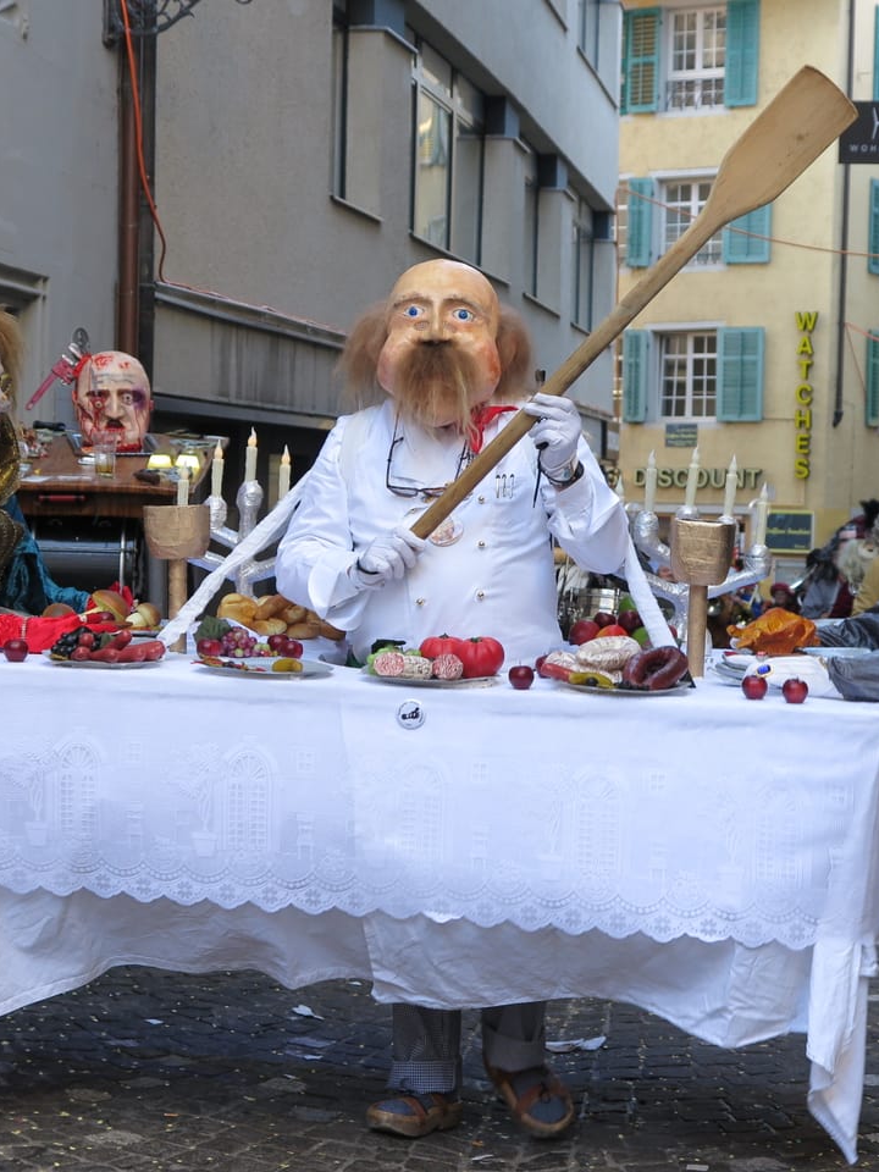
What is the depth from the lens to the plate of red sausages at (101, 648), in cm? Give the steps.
Opposite edges: (53, 644), (166, 649)
Real size parallel to the image plane ~ 23.4 cm
Size in the image = sqrt((166 - 53)**2 + (649 - 644)**2) = 113 px
Focal length ~ 1790 px
Depth = focal length * real size / size in the image = 1790 * 23.4 / 113 = 370.7 cm
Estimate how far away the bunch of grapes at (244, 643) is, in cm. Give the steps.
Opposite edges: (221, 651), (273, 652)
Real size parallel to the image plane ~ 10.8 cm
Size in the image = sqrt((273 - 221)**2 + (652 - 651)**2) = 52 px
Depth = focal length * real size / size in the image = 1790 * 10.8 / 52 = 371.8 cm
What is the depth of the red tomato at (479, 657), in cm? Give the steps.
Opposite edges: (459, 656), (505, 656)
Real size parallel to the image plane ~ 9.1 cm
Size in the image = 505 - 459 = 46 px
Depth = focal length * real size / size in the image = 1790 * 9.1 / 46 = 354.1 cm
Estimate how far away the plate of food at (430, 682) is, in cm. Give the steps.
Opposite edges: (362, 679), (497, 684)
Real size parallel to the image plane ~ 26.8 cm
Size in the image = sqrt((497 - 362)**2 + (684 - 679)**2) = 135 px
Depth = focal length * real size / size in the image = 1790 * 26.8 / 135 = 355.3 cm
